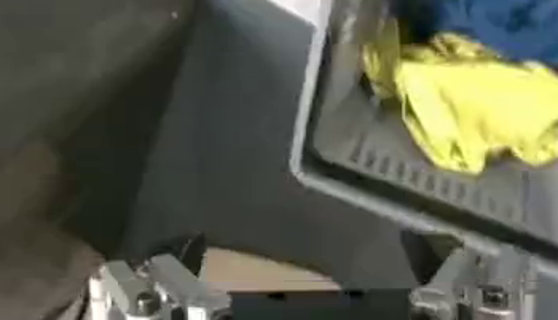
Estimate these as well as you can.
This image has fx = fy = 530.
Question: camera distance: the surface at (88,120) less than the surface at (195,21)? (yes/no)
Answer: yes

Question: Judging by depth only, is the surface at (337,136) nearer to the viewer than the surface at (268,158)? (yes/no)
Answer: yes

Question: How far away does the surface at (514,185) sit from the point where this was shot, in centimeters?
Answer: 54.1 centimeters

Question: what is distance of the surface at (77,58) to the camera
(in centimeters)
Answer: 51.8 centimeters

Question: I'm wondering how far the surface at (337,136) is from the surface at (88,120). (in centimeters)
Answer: 27.5 centimeters

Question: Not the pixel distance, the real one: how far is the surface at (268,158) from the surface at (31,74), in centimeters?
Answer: 41.4 centimeters

